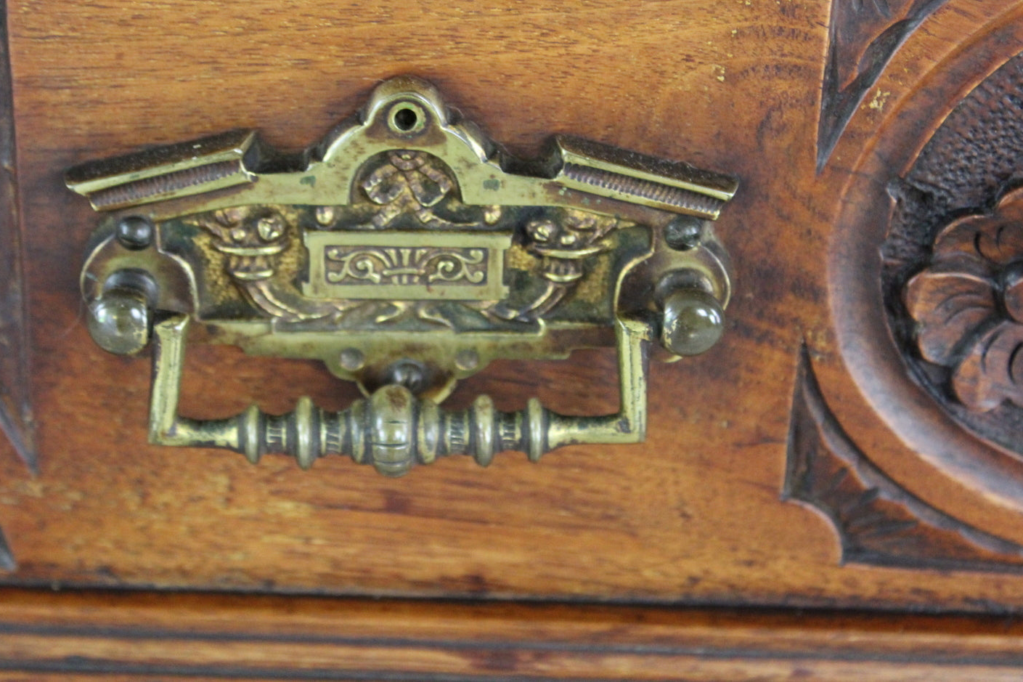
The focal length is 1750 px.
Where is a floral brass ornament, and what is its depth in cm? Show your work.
Pixel: (401, 277)
Endpoints: (81, 277), (727, 277)
Span in pixels = 727 − 81 = 646 px
Real span ≈ 10.6 cm
Distance from the camera = focal length × real span ÷ span in pixels = 1750 × 10.6 ÷ 646 = 28.7 cm
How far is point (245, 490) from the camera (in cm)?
32.0
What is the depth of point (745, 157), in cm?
28.9
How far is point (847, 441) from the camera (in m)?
0.312
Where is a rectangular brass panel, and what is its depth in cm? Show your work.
Pixel: (406, 265)
Endpoints: (308, 265), (502, 265)
Span in pixels = 502 − 308 = 194 px
Real span ≈ 3.2 cm
Distance from the camera = focal length × real span ÷ span in pixels = 1750 × 3.2 ÷ 194 = 28.9 cm
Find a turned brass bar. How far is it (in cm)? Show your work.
Pixel: (393, 420)
Endpoints: (152, 416), (643, 423)
Span in pixels = √((643 − 152)² + (423 − 416)²) = 491 px
Real span ≈ 8.0 cm
Distance from the camera = focal length × real span ÷ span in pixels = 1750 × 8.0 ÷ 491 = 28.5 cm
